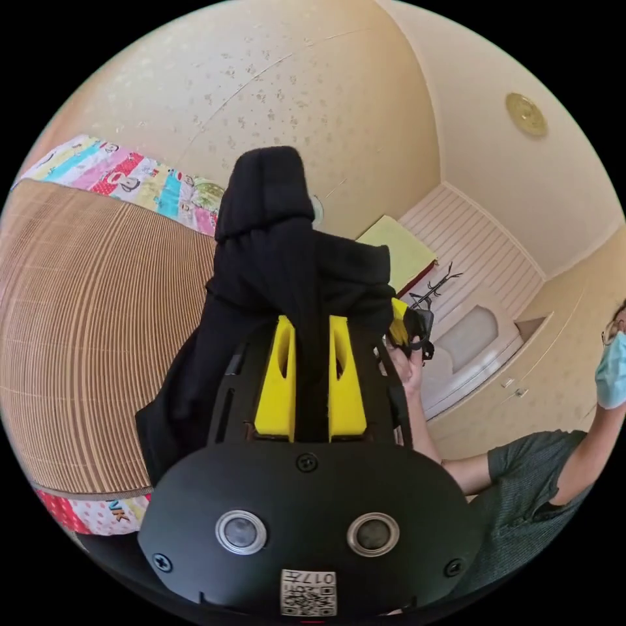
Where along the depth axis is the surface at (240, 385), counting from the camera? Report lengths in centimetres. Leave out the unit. 7.4
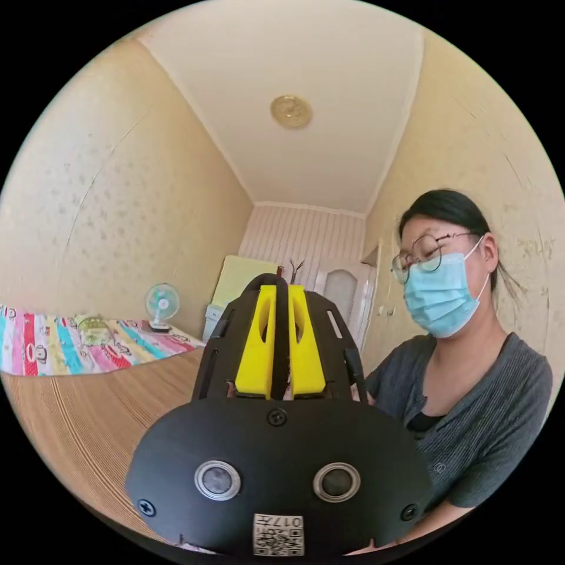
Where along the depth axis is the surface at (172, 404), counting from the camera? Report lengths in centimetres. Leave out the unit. 61.5
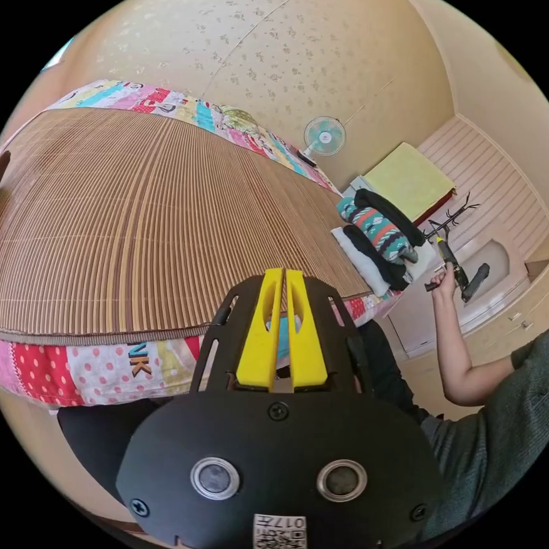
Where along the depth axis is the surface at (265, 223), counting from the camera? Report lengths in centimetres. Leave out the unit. 46.1
